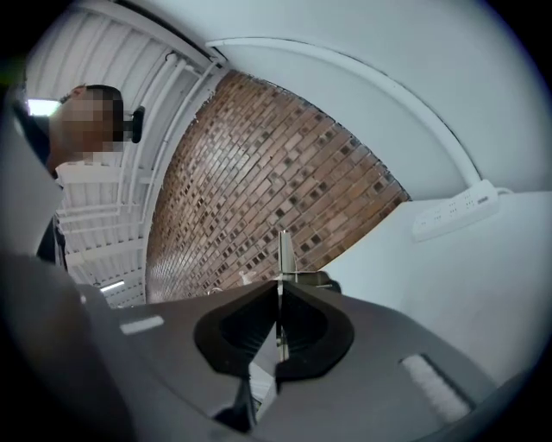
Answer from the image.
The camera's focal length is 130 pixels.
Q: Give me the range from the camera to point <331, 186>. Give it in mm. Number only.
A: 615
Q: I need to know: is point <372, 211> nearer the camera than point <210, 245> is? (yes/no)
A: Yes
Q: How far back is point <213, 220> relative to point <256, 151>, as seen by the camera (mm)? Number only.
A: 191
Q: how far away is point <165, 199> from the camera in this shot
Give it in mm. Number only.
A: 1268
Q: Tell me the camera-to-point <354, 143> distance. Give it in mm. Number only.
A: 547
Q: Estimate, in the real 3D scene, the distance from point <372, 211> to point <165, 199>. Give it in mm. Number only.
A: 1965
